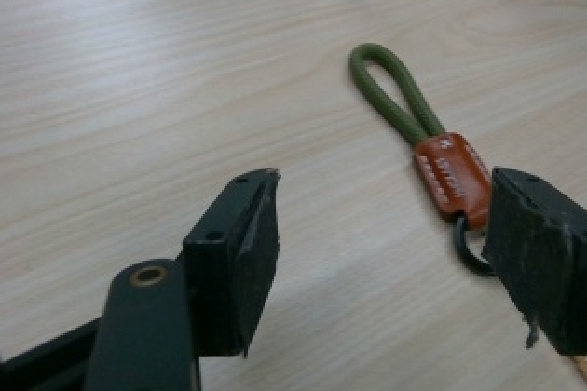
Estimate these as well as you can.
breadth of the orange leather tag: 1 in
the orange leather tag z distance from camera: 6 in
